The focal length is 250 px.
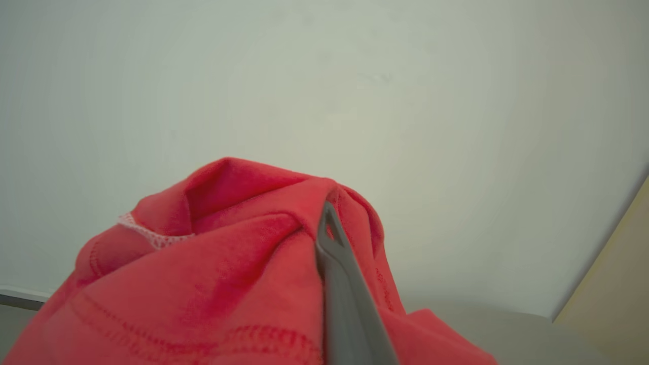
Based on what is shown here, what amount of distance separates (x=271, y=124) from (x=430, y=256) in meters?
0.569

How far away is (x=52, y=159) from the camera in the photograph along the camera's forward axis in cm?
55.0

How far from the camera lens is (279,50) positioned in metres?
0.520

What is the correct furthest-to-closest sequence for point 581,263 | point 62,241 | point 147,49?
point 581,263 → point 62,241 → point 147,49

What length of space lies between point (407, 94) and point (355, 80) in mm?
124

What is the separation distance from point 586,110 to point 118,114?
1085mm

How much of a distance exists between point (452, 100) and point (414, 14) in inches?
7.93

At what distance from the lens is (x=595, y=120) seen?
0.573 metres

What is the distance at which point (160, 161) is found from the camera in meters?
0.577

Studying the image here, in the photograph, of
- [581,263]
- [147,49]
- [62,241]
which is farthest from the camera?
[581,263]

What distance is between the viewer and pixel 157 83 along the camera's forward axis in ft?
1.714

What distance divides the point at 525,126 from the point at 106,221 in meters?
1.084

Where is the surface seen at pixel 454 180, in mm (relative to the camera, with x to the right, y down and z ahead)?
(338, -57, 645)

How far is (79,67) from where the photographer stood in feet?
1.624

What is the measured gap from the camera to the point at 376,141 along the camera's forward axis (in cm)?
60.1

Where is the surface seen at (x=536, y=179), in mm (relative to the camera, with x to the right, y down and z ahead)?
(577, -62, 656)

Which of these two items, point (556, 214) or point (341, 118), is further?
point (556, 214)

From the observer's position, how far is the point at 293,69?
0.535 metres

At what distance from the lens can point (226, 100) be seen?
0.547 m

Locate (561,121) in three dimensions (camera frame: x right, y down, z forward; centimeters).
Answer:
(59.3, -20.3, 59.4)

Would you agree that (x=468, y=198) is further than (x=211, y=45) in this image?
Yes

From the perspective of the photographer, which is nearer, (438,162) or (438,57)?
(438,57)

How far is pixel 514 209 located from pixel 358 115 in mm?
520
